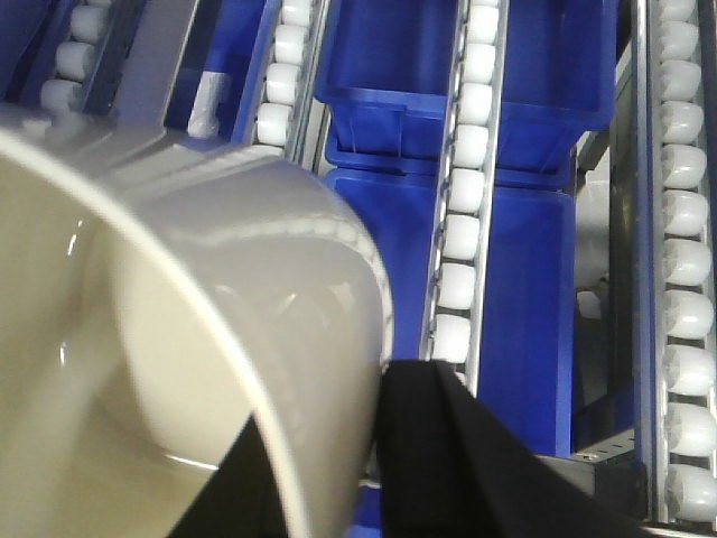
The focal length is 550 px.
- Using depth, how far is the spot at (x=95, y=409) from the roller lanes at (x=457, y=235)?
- approximately 26.3 cm
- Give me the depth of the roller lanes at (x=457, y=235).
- approximately 37.4 cm
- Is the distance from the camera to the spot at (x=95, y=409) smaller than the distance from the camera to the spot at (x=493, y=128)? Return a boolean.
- true
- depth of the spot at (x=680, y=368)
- approximately 34.1 cm
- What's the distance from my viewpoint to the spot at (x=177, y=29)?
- approximately 38.7 cm
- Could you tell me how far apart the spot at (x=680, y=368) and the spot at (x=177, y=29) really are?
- approximately 39.4 cm
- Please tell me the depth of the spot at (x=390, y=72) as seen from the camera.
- approximately 79.6 cm
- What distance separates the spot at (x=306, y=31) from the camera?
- approximately 43.5 cm
